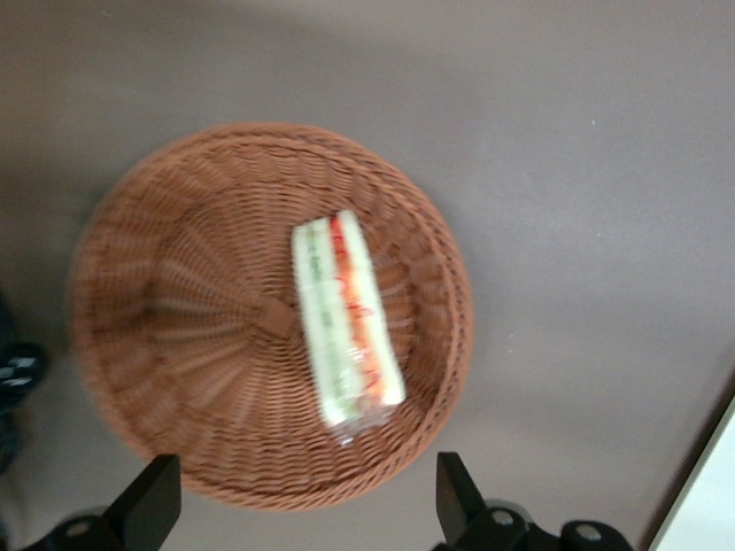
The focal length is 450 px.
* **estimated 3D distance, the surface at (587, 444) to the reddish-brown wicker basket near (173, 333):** 37.1 cm
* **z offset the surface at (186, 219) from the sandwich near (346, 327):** 6.7 cm
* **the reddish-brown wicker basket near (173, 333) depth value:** 36.0 cm
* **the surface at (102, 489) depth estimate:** 40.2 cm
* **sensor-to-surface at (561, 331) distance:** 37.7 cm
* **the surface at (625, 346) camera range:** 38.1 cm
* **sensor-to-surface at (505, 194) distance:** 35.6 cm
